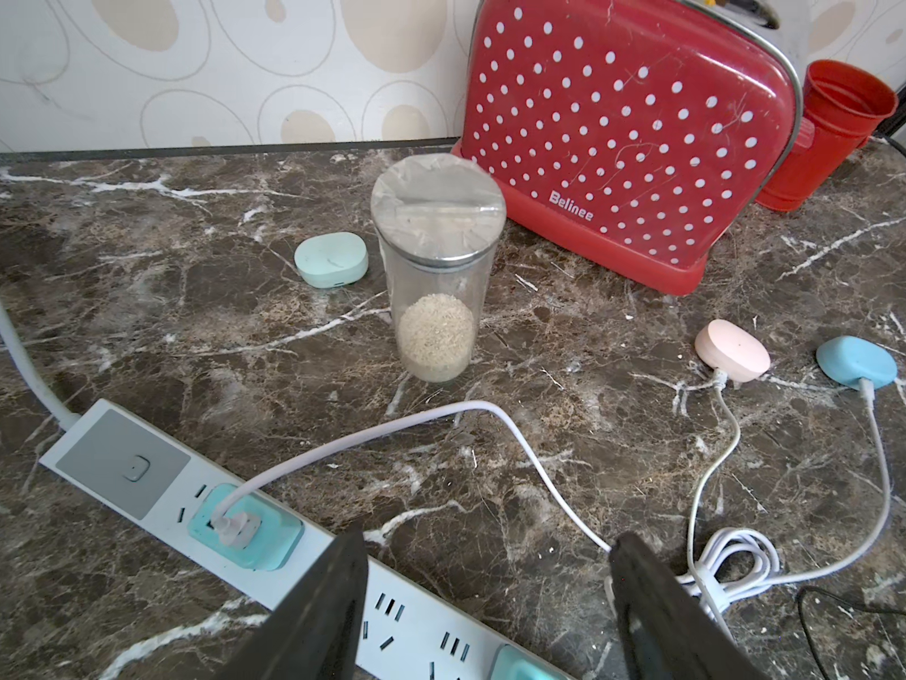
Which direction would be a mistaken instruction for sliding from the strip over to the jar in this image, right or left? left
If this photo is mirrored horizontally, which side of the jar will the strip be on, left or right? right
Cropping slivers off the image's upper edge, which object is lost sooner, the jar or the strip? the jar
